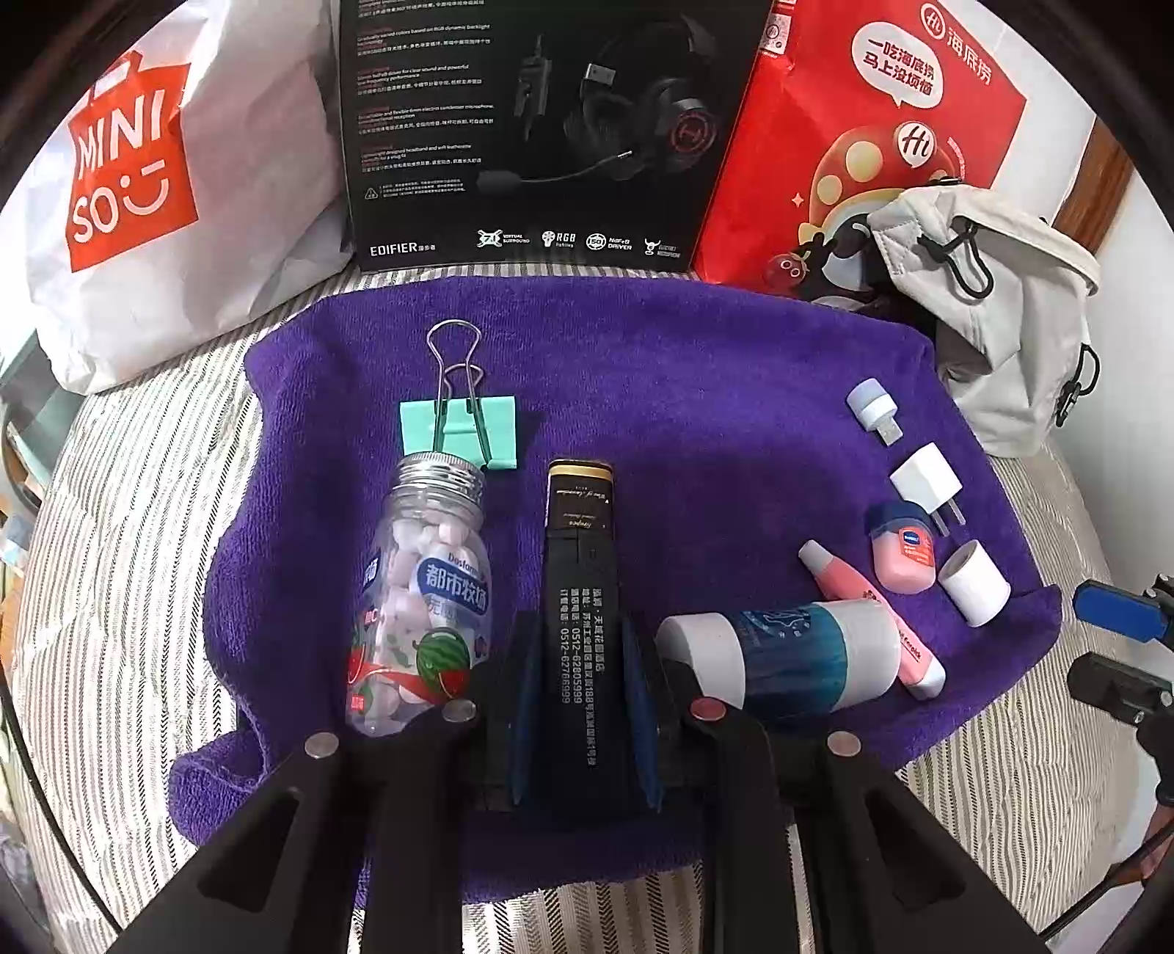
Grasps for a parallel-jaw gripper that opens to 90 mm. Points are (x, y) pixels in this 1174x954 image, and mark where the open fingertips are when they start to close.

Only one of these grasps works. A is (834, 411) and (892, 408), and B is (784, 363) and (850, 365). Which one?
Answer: A

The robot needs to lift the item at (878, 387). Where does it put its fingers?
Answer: [[820, 393], [899, 413]]

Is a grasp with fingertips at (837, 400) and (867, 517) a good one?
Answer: No

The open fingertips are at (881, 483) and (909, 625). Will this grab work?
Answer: Yes

